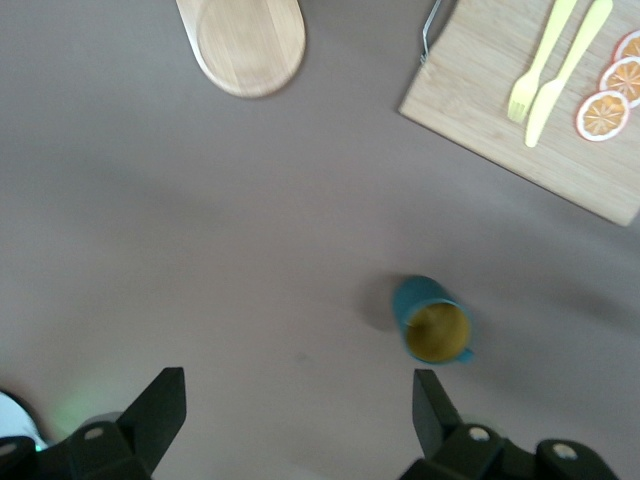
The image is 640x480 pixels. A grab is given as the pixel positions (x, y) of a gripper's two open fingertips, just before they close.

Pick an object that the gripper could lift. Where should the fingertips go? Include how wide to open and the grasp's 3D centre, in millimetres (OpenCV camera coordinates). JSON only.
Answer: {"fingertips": [[396, 330], [457, 297]], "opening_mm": 90, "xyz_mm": [135, 92, 508]}

